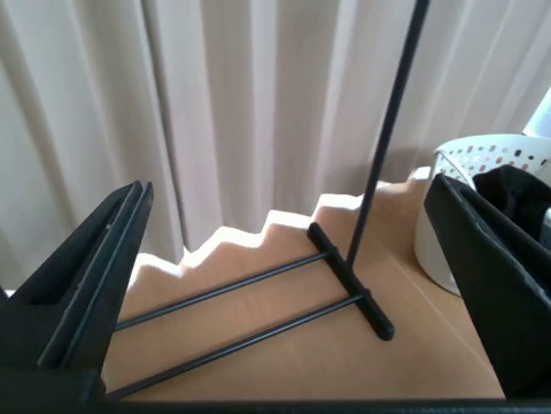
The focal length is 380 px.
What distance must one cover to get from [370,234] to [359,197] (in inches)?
6.06

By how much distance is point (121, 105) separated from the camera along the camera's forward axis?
0.735 metres

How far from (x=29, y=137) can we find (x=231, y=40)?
436 millimetres

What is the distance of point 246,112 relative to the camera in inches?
34.46

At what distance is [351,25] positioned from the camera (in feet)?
2.911

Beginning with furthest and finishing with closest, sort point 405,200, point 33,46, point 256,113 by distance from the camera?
point 405,200, point 256,113, point 33,46

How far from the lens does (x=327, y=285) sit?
107.7 centimetres

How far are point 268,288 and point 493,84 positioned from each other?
98.7 cm

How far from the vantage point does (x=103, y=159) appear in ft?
2.655

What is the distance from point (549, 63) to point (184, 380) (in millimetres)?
1541

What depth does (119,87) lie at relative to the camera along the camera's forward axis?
70.9 cm

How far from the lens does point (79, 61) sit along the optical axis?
2.183 feet

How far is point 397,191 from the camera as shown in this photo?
1.395 metres

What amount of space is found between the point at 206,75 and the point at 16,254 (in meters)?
0.604

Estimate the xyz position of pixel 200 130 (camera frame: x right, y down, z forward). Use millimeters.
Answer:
(-177, -178, 871)

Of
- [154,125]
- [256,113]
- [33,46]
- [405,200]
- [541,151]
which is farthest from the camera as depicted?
[405,200]

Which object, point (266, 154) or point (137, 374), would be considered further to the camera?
point (266, 154)

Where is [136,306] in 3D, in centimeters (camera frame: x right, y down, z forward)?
(-37.6, 26.7, 99.6)

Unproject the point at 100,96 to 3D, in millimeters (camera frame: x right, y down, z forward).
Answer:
(-345, -219, 725)

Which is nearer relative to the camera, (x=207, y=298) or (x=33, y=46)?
(x=33, y=46)

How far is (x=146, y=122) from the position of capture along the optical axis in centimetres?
75.5

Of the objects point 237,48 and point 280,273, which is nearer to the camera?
point 237,48

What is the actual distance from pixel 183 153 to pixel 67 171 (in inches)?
9.59
